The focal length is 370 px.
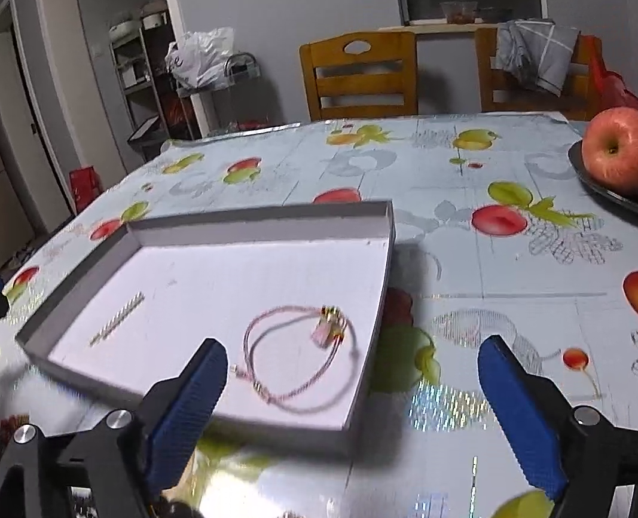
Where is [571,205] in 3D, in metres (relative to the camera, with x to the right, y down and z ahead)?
(0.241, -0.050, 0.290)

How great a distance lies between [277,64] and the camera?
129.3 centimetres

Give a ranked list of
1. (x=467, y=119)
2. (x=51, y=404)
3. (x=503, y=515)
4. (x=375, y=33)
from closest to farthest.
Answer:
(x=503, y=515)
(x=51, y=404)
(x=467, y=119)
(x=375, y=33)

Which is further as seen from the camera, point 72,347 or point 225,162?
point 225,162

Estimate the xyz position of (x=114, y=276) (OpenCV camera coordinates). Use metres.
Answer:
(-0.217, 0.020, 0.346)

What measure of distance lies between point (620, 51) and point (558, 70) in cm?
39.4

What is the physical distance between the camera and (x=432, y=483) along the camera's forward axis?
0.462 ft

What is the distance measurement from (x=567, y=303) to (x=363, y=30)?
4.091 feet

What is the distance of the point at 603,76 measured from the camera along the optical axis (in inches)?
29.30

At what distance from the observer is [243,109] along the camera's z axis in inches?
57.70

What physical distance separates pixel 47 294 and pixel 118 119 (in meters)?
2.452

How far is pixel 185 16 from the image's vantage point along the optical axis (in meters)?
1.256

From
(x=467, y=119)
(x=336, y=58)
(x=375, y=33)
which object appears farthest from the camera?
(x=336, y=58)

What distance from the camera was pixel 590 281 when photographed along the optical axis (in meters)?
0.211

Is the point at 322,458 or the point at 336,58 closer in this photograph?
the point at 322,458

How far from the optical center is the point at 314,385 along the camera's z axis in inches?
7.86

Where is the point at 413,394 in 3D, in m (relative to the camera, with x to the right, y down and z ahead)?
(0.050, 0.073, 0.184)

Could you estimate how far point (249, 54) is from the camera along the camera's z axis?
1200mm

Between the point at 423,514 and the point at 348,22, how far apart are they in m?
1.374

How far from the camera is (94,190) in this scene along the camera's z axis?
2078mm

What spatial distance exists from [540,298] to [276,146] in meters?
0.477

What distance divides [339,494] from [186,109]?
2784 mm

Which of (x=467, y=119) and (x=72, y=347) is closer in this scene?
(x=72, y=347)
